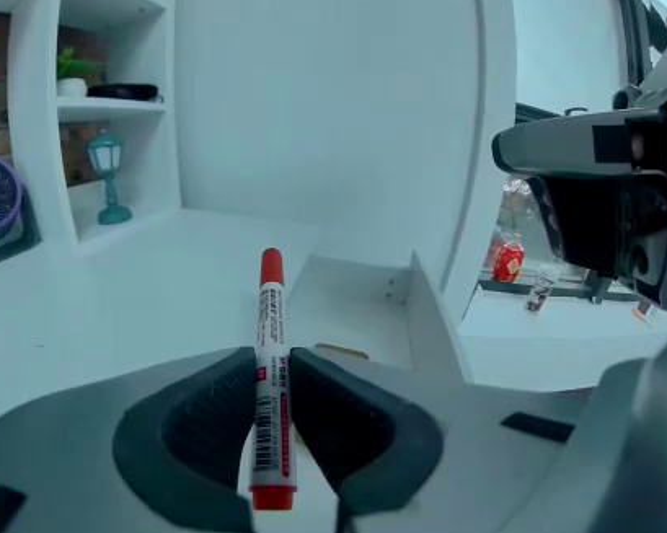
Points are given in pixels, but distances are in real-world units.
Straight-line distance, the point at column 299, row 206 to the point at column 273, row 308: 55.6 centimetres.
Straight-line distance, the point at column 155, row 230 to the point at column 496, row 269: 128.7 centimetres.
Straight-line distance, the point at column 421, row 294 to the point at column 460, row 137: 42.5 centimetres.
For the point at column 421, row 294 versus the point at column 273, row 308, the deeper object is the point at column 421, row 294.
The distance from the camera to the point at column 312, row 330 is 42.1 centimetres.
Relative to the camera, the point at column 299, row 206 sits at a depth of 65.0 centimetres.
